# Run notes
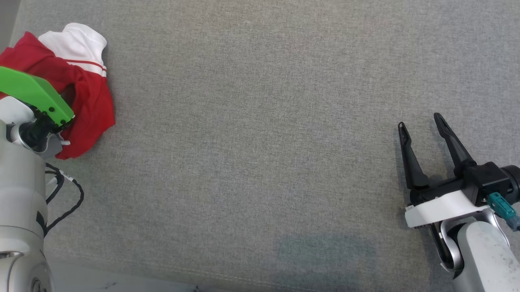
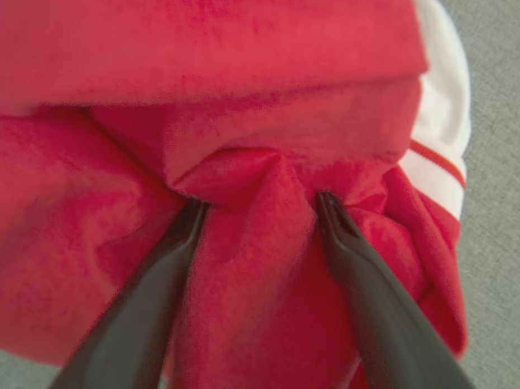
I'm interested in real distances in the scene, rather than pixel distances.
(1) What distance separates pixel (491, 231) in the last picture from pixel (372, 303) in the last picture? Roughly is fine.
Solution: About 9 cm.
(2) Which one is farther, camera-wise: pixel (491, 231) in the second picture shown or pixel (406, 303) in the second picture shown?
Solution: Pixel (491, 231) in the second picture shown.
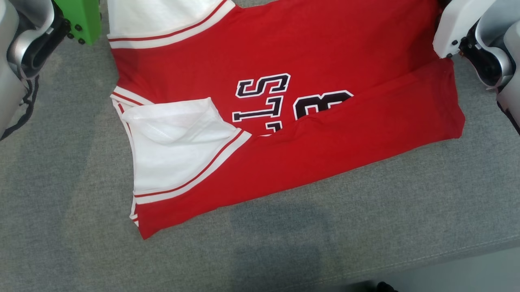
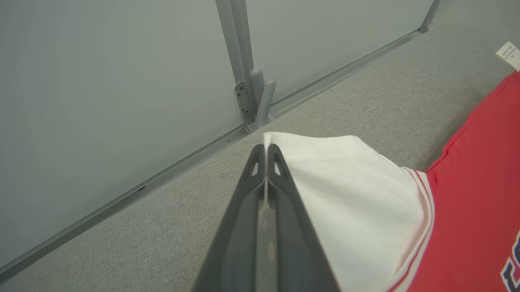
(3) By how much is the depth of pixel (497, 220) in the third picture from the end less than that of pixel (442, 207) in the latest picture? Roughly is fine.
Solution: 8 cm.
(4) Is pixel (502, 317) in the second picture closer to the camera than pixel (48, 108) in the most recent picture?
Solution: Yes.
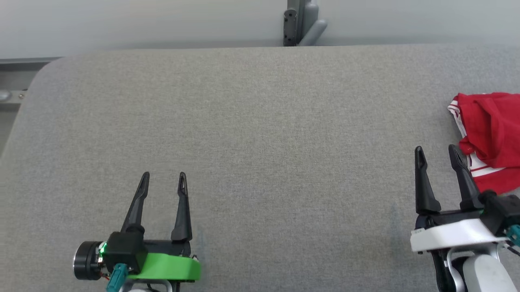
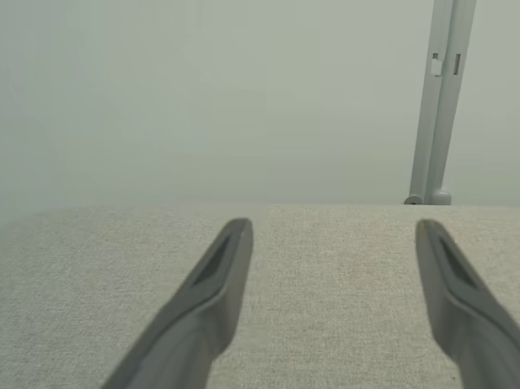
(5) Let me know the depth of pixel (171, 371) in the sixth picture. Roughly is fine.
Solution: About 7 cm.
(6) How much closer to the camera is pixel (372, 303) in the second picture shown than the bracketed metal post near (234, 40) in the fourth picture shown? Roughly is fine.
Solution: 31 cm.
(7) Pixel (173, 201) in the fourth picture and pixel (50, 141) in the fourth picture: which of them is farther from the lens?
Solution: Pixel (50, 141) in the fourth picture.
